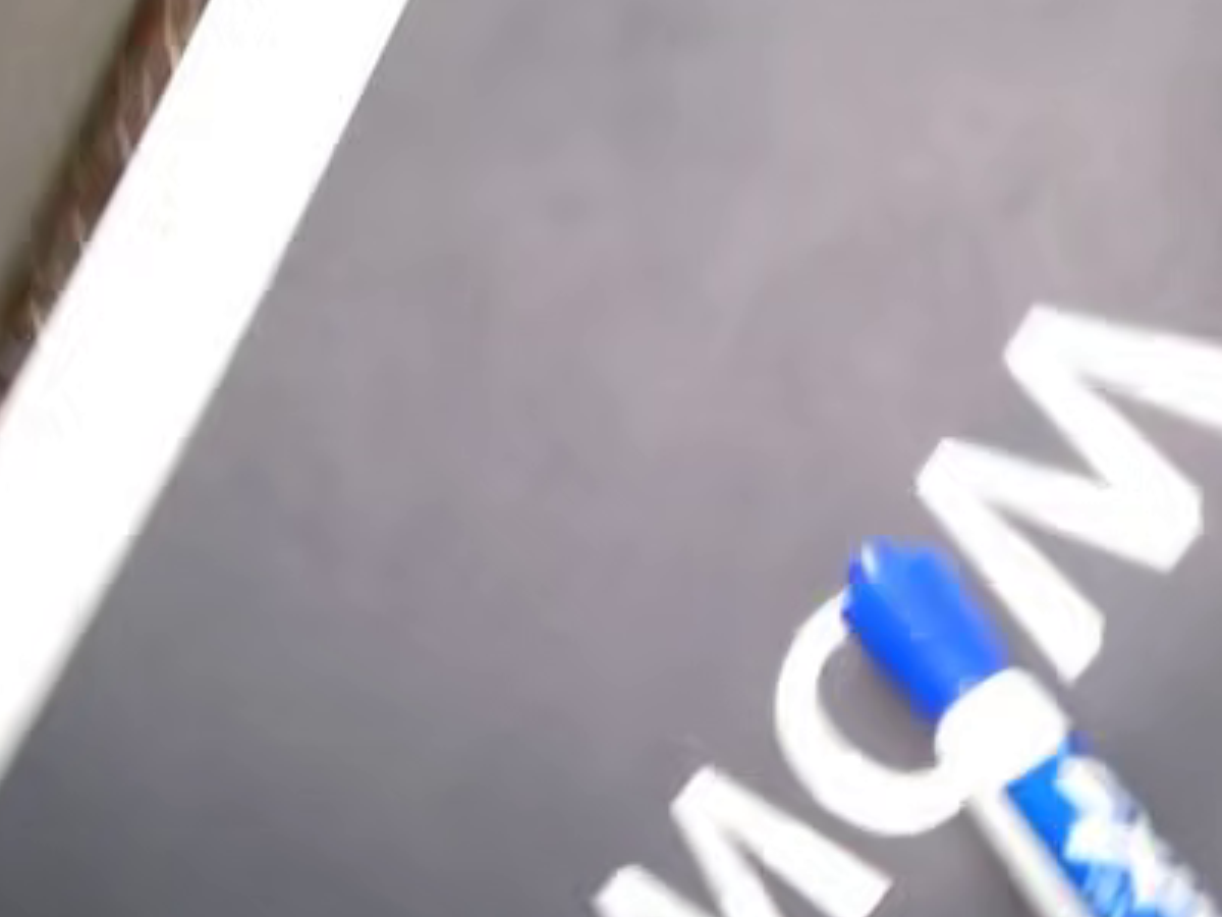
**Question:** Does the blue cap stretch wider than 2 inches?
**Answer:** No

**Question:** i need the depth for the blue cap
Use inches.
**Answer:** About 6.5 inches

